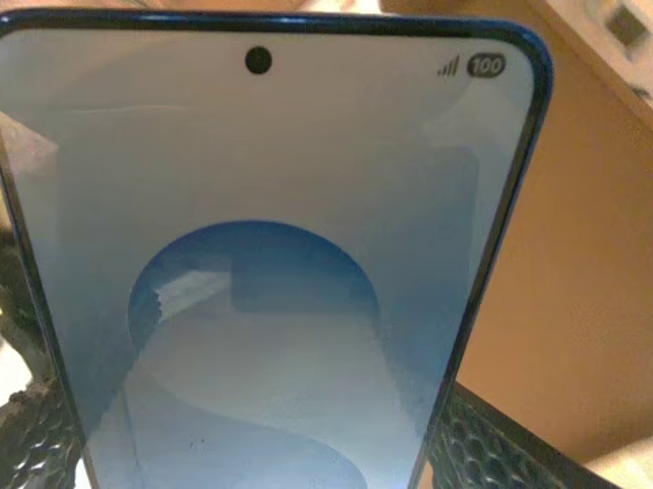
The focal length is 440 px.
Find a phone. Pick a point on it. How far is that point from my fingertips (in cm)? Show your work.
Where the fingertips would meet: pixel (258, 401), depth ≈ 9.5 cm
Phone: pixel (260, 163), depth ≈ 6.3 cm
Forward = object depth − fingertip depth = 6.3 − 9.5 = -3.2 cm
Right of the fingertips ≈ 0.1 cm
Down from the fingertips ≈ -4.5 cm
Straight-line distance = √(forward² + right² + down²) = √((-3.2)² + 0.1² + (-4.5)²) = 5.5 cm
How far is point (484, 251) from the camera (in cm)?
7.0
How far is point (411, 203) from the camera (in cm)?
6.6
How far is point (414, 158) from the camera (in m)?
0.063
